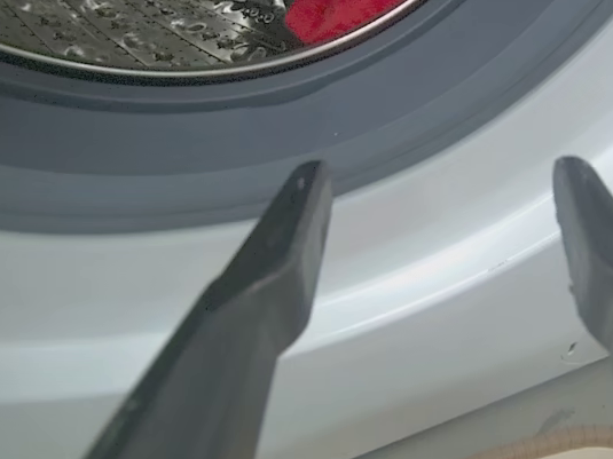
[INFO] est. distance point 202,152 to point 425,161 (millimeters): 89
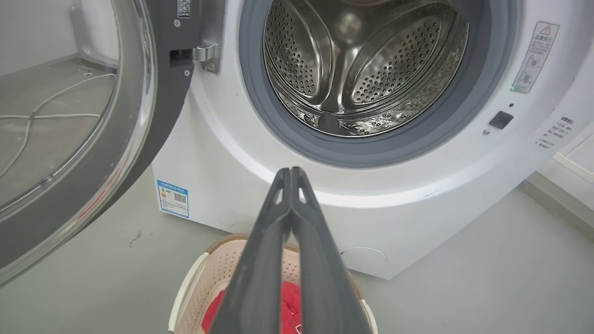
[INFO] est. distance point 267,161 to point 315,138 (millimeters): 97
